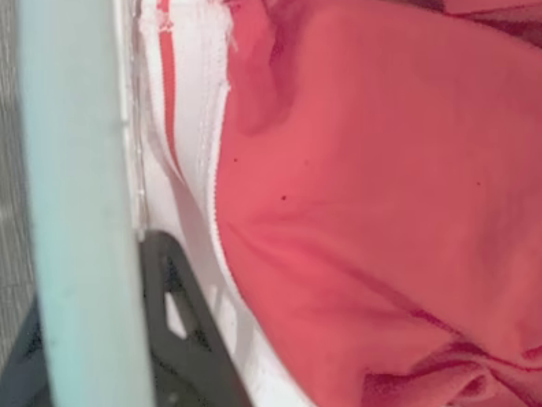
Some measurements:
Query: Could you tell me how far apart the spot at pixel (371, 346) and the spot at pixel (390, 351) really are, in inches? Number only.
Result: 0.2
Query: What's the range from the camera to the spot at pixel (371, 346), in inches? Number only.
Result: 7.5
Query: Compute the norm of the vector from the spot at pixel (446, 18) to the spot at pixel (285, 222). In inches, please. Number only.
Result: 2.6
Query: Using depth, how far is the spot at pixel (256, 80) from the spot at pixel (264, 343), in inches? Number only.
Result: 2.7
